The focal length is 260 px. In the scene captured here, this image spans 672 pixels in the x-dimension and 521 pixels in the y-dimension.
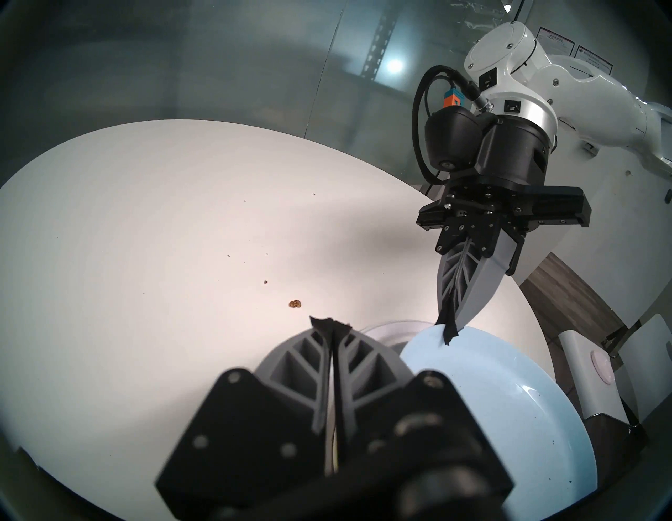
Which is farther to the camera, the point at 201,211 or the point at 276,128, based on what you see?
the point at 276,128

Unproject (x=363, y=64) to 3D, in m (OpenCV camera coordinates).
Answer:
(0.108, -0.722, 0.873)

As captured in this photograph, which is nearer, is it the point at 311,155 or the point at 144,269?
the point at 144,269

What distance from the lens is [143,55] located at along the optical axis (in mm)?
496

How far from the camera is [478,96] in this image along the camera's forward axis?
0.596 ft

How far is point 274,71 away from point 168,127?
40.2 cm

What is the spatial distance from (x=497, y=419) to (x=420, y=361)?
0.097 metres

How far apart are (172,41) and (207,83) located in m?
0.150

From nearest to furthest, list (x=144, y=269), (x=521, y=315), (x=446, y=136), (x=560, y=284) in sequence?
(x=446, y=136) < (x=144, y=269) < (x=521, y=315) < (x=560, y=284)

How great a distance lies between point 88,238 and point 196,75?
63.1 cm

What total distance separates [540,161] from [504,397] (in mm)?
195

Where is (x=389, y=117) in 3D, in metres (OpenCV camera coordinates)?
(0.257, -0.663, 1.151)

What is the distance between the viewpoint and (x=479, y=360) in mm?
200

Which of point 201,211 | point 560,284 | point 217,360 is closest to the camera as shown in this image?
point 217,360

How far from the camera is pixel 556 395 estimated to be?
18.2 cm

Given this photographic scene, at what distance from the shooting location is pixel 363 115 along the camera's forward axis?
104.7 cm

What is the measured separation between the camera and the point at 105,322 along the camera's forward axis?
178mm

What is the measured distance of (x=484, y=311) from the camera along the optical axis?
1.182 feet

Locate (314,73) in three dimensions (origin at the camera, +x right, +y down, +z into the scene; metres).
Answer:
(-0.068, -0.618, 0.792)

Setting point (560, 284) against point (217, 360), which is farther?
point (560, 284)

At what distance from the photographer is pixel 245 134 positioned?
61.3 cm

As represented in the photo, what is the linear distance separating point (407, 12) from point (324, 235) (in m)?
1.031

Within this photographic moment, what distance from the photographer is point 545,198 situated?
0.479ft
